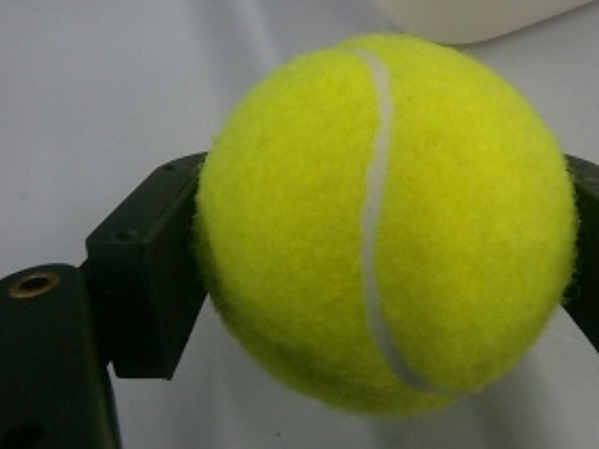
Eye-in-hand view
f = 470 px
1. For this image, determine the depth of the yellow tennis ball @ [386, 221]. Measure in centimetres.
about 6.5 cm
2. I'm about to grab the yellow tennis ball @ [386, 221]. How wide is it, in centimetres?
about 6.2 cm
